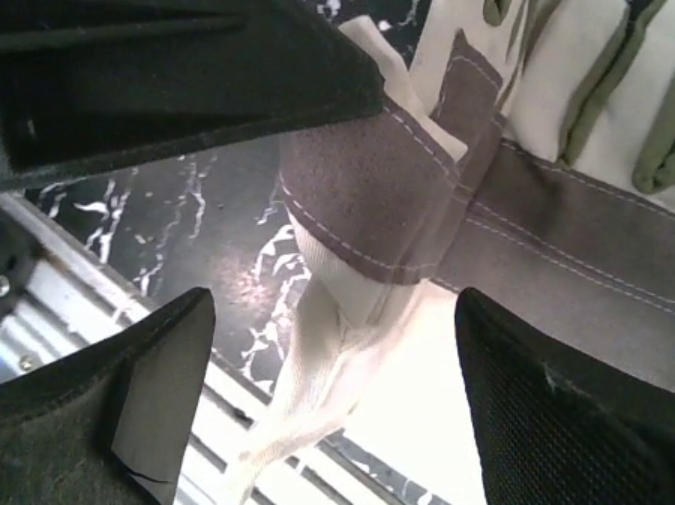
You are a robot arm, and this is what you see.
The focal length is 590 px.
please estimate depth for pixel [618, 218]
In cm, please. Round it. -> 26cm
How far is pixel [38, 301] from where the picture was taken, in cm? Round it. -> 37cm
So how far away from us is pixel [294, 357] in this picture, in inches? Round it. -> 7in
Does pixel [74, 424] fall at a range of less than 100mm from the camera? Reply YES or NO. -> YES
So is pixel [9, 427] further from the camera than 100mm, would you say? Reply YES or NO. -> NO
